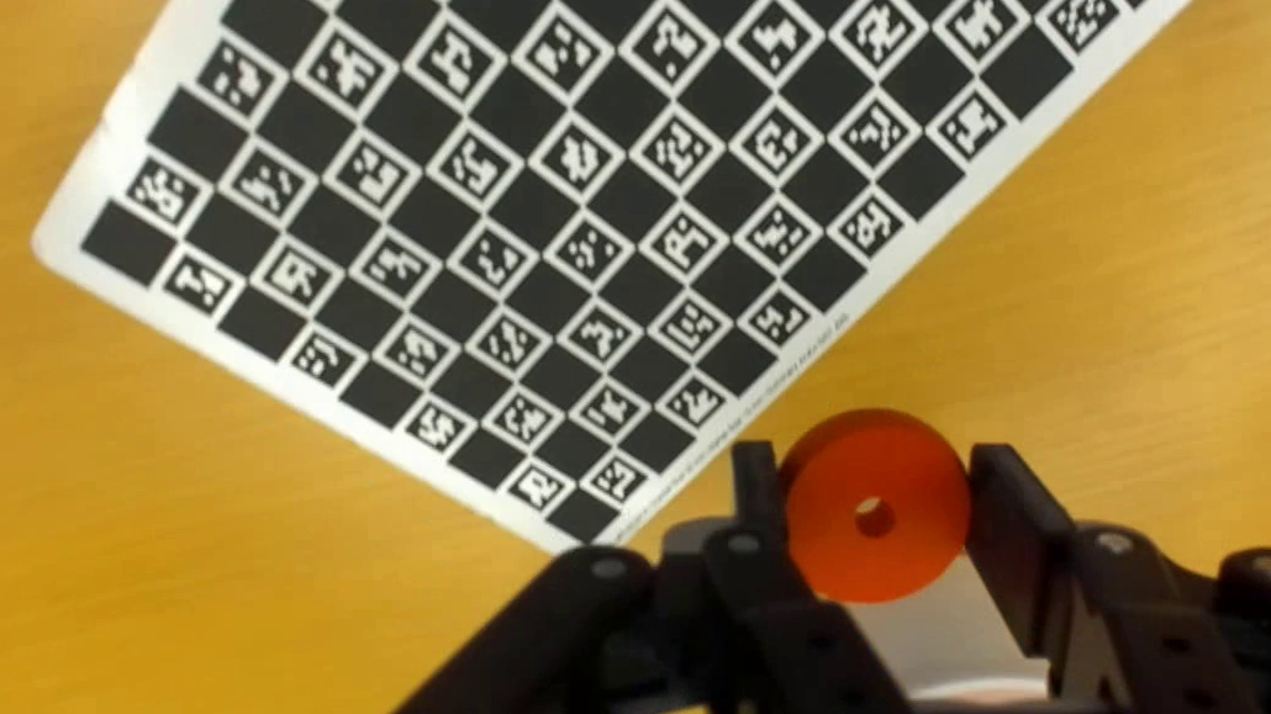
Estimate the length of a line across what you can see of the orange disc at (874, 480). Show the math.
Real size ≈ 3.5 cm
Edge pixels: (865, 409), (890, 599)
Size in pixels = √((890 − 865)² + (599 − 409)²) = 192 px
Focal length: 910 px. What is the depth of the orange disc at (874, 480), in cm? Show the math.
Depth = focal length × real size / size in pixels = 910 × 3.5 / 192 = 16.6 cm
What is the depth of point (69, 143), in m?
0.259
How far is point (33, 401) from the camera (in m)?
0.296
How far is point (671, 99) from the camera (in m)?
0.247
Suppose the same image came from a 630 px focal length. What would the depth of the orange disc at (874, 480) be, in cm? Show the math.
Depth = focal length × real size / size in pixels = 630 × 3.5 / 192 = 11.5 cm
